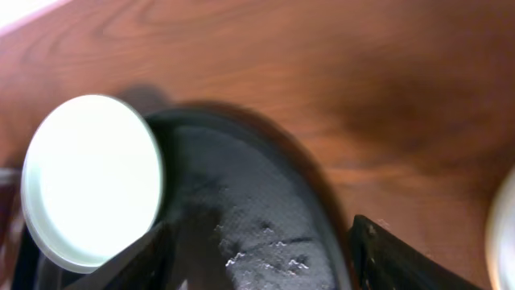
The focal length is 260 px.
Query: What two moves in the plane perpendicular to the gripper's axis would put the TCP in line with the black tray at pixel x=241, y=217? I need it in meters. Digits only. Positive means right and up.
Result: (-0.014, -0.089)
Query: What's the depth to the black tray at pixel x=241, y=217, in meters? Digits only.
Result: 0.238
